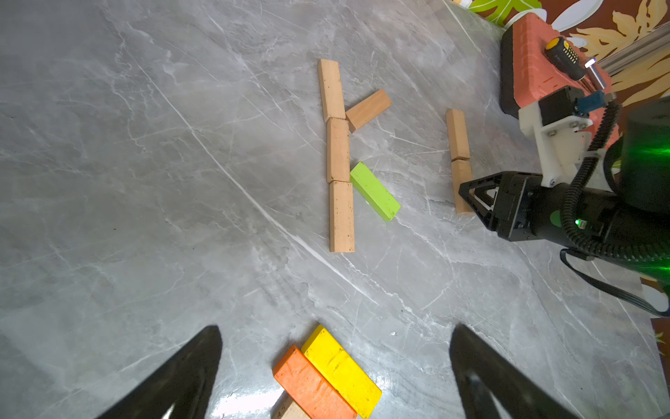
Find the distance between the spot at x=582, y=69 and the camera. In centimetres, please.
42.3
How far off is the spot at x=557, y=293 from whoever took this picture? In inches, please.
15.5
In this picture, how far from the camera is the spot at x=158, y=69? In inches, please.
9.4
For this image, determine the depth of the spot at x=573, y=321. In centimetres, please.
39.4
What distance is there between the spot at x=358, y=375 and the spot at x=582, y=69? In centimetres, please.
60.6
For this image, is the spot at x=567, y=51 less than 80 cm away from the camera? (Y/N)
Y
